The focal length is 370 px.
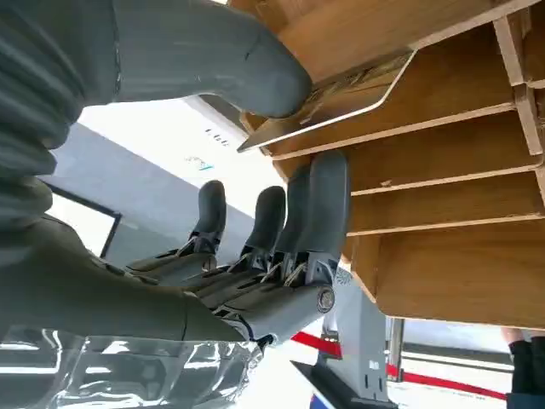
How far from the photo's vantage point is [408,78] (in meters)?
0.147

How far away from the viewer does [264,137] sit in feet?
0.415

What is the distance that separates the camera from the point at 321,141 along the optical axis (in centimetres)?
16.3

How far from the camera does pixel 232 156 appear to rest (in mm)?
335

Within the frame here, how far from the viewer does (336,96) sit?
0.119m

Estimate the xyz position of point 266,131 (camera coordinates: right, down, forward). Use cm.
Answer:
(-0.2, -2.6, 13.0)

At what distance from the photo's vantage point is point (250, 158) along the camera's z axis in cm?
33.9

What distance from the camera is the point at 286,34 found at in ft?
0.616

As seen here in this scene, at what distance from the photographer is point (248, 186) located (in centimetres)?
40.5

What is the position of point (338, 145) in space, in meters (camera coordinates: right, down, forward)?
(0.029, -0.026, 0.158)

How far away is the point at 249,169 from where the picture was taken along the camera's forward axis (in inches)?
14.17
